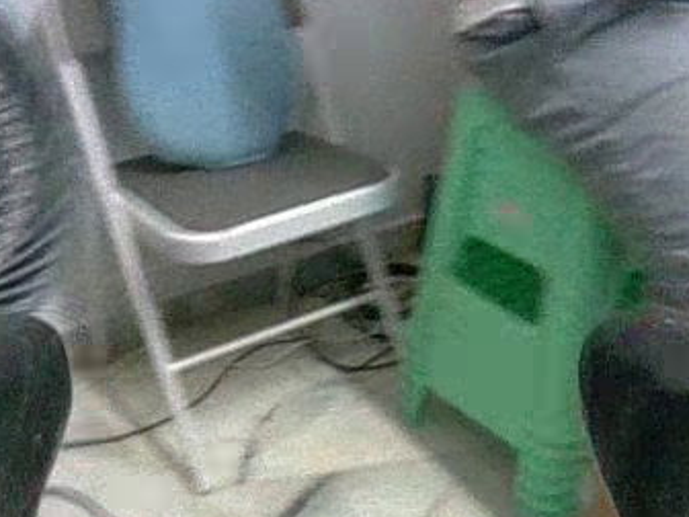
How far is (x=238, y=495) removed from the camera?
114.8cm

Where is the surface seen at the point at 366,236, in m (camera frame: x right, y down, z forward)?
(0.031, -0.031, 1.314)

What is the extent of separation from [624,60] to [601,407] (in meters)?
0.798

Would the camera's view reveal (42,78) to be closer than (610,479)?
No

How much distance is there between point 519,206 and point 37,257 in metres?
0.640

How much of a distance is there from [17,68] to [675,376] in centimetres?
52.8

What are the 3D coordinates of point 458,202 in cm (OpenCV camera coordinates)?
(14.6, -7.2, 111.3)

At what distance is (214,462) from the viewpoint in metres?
1.204

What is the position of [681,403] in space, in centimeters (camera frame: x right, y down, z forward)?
(3.1, 1.4, 8.0)

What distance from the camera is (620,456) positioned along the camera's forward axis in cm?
9.4

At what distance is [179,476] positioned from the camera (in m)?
1.178

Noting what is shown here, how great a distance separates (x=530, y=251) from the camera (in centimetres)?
104.1

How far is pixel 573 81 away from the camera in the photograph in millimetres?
856

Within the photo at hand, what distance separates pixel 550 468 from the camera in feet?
3.546

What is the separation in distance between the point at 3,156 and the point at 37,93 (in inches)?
1.92

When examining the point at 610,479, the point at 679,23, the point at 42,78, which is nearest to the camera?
the point at 610,479

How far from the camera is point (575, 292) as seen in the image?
3.234 ft

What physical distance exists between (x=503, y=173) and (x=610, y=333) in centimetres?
96.8

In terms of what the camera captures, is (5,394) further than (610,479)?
No

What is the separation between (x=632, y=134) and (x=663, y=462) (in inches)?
30.73

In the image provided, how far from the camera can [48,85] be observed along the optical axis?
0.543m

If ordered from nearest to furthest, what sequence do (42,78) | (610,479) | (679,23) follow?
(610,479)
(42,78)
(679,23)

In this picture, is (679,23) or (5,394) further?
(679,23)
